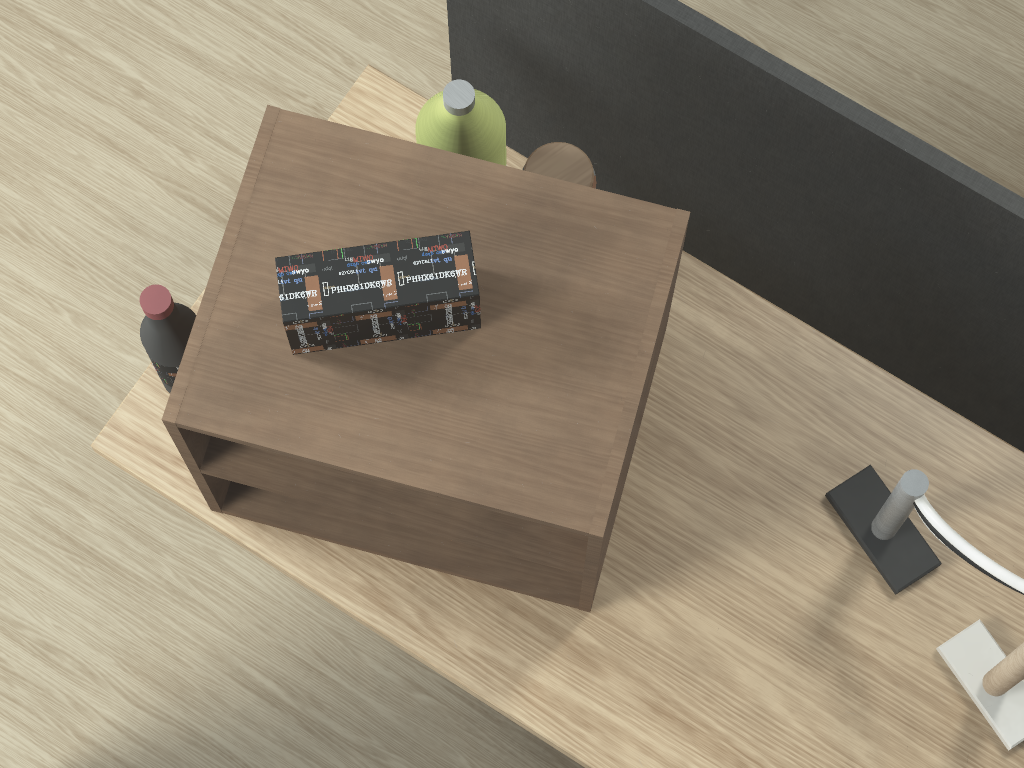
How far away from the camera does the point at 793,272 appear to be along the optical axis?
264.8 cm

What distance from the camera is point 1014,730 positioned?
2.149 metres

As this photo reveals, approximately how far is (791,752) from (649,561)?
23.7 centimetres

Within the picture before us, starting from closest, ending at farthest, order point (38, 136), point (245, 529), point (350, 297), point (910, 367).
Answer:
1. point (350, 297)
2. point (245, 529)
3. point (910, 367)
4. point (38, 136)

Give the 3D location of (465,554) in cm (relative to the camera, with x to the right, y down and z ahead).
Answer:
(-4.7, 17.3, 220.5)

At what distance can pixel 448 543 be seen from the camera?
2208 mm

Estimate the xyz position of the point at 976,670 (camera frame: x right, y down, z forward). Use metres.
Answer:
(0.463, 0.285, 2.167)

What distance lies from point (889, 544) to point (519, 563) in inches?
14.78

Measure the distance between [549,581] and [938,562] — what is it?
394 millimetres

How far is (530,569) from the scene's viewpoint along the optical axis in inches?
86.62

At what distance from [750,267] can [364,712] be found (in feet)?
2.476

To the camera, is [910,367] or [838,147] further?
[910,367]

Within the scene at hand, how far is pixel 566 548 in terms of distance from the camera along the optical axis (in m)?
2.045

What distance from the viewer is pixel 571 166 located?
7.294ft

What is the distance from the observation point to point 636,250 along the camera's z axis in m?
1.966

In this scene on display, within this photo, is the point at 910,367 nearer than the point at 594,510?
No

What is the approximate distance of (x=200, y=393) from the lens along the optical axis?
1926 mm
